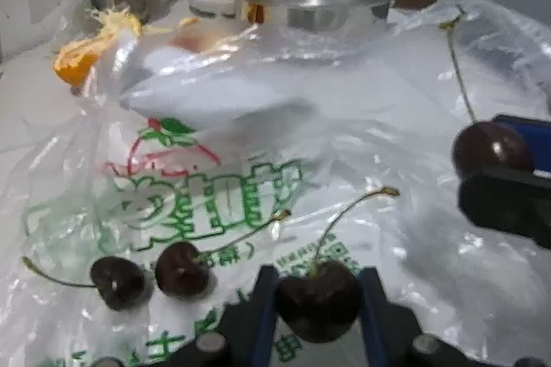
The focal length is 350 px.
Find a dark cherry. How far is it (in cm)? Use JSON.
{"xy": [319, 308], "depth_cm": 10.3}
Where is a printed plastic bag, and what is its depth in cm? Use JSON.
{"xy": [182, 194], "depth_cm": 19.9}
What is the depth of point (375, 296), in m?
0.100
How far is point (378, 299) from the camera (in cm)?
9.9
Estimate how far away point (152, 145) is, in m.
0.158
